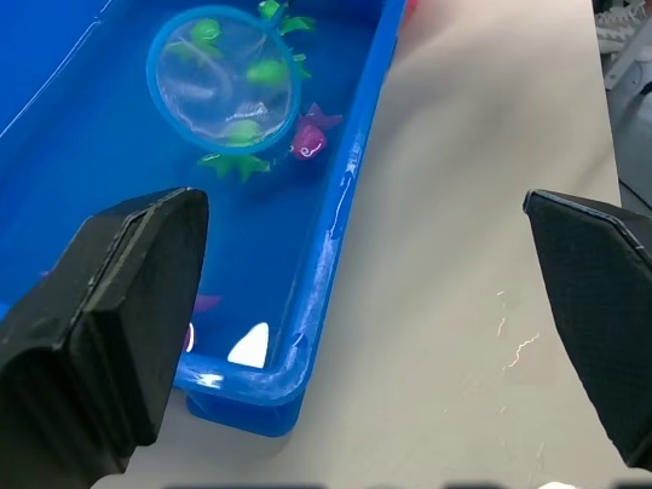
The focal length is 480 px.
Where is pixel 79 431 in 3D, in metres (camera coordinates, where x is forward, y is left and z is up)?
(0.062, 0.031, -0.024)

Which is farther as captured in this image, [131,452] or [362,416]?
[362,416]

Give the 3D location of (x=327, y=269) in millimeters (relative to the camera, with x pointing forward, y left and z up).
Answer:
(169, 0, -9)

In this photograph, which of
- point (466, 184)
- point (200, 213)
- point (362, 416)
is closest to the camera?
point (200, 213)

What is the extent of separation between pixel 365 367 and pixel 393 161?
13.1 centimetres

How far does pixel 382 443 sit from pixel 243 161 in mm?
149

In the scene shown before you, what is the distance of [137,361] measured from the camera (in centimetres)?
6.3

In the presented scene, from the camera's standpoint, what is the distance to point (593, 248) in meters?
0.075

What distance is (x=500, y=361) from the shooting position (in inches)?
9.14

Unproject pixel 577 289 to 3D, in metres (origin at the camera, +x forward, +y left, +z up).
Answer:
(0.080, -0.043, -0.008)

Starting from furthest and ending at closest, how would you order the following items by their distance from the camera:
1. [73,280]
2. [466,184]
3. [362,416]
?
[466,184] → [362,416] → [73,280]

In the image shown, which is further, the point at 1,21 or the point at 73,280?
the point at 1,21

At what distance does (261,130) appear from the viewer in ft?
0.748

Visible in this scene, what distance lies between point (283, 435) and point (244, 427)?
0.017 m

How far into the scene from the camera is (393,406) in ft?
0.711

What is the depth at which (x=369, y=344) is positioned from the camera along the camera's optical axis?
23.1cm

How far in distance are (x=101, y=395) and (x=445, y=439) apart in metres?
0.182

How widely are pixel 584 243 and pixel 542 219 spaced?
0.016 meters

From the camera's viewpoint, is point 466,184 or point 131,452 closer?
point 131,452

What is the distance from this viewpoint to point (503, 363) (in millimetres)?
231

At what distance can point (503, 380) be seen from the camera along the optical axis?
22.7 centimetres

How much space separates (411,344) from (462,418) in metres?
0.040

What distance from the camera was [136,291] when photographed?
62 millimetres
